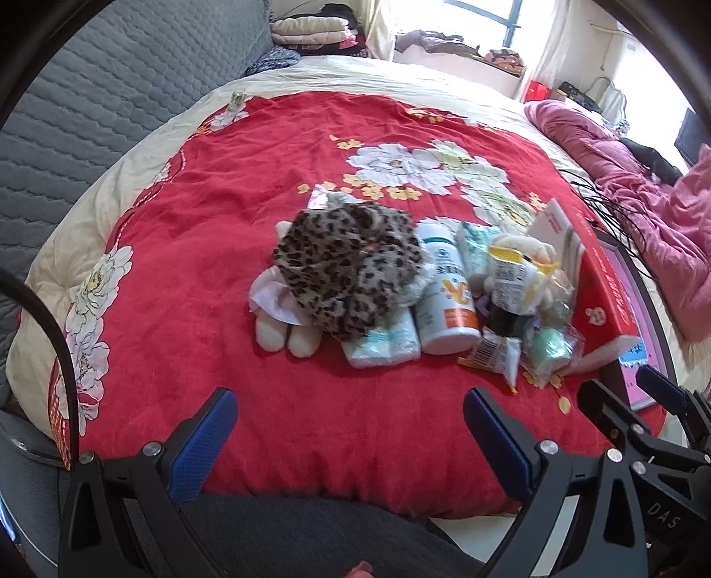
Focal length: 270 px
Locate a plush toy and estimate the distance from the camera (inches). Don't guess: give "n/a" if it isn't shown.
289,333, 7.7 inches
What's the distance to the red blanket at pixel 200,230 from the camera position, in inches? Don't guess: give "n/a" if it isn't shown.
10.1 inches
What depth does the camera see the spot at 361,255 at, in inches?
6.4 inches
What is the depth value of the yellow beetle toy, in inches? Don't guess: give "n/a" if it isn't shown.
n/a
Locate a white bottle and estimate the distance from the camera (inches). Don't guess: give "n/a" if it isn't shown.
447,306, 7.6 inches
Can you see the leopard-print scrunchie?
Yes
